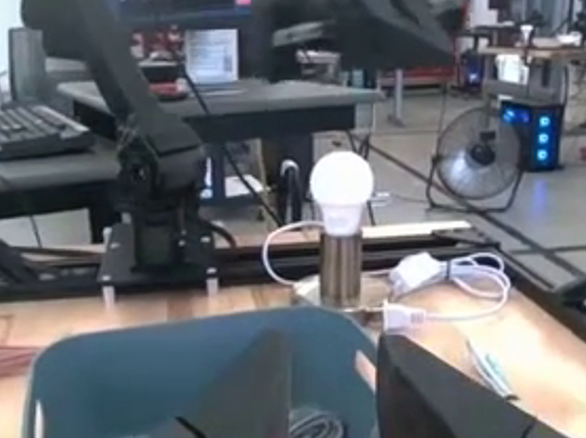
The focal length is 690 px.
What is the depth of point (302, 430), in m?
0.447
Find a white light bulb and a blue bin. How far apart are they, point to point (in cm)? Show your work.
White light bulb: at (340, 175), depth ≈ 60.7 cm
Blue bin: at (114, 380), depth ≈ 45.4 cm
Difference across the image ≈ 22.3 cm
Depth difference = 60.7 - 45.4 = 15.3 cm
Total distance = sqrt(difference across the image^2 + depth difference^2) = sqrt(22.3^2 + 15.3^2) = 27.0 cm
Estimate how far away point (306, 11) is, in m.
0.460
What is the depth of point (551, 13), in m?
4.435
